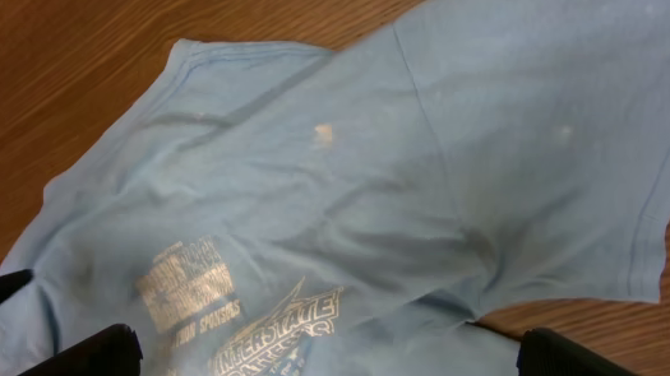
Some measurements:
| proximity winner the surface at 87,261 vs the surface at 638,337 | surface at 638,337 |
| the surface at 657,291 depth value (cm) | 24.1 |
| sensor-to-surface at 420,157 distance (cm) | 27.3 |
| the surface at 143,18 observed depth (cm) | 32.3 |
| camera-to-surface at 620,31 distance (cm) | 23.1 |
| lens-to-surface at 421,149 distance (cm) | 27.2 |
